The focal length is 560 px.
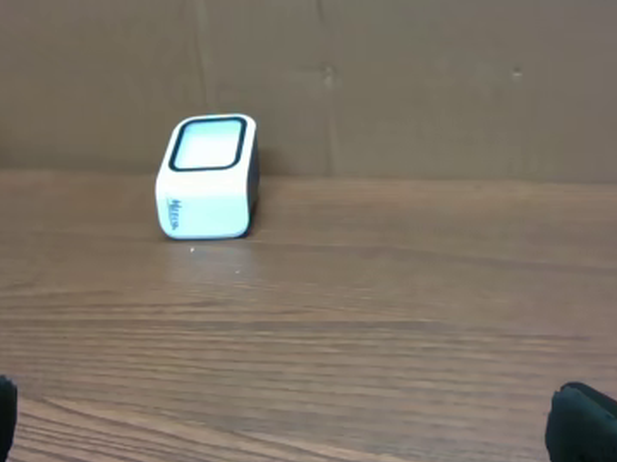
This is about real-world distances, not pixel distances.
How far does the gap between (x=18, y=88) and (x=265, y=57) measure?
0.366m

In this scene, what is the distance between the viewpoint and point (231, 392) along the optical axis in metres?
0.358

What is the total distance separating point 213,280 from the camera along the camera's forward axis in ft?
1.555

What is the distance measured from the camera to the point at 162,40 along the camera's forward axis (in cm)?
63.4

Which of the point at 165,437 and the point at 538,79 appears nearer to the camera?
the point at 165,437

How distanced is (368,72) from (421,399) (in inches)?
14.40

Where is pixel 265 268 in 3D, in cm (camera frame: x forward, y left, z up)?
(48.5, 3.8, -3.2)

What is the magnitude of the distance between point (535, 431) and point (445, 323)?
101mm

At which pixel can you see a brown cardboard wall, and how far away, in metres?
(461, 16), 0.539 metres

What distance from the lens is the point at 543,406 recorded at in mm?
330

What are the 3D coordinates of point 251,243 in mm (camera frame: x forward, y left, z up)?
(527, 54, -11)

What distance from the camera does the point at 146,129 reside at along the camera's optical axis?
69.8 centimetres

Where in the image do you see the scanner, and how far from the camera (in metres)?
(210,177), 0.519 metres

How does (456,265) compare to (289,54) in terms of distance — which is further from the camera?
(289,54)

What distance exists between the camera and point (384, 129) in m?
0.614

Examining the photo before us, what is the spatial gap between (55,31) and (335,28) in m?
0.360

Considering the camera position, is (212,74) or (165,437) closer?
(165,437)

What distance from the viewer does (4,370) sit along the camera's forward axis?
0.392 metres

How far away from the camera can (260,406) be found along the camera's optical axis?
0.346m
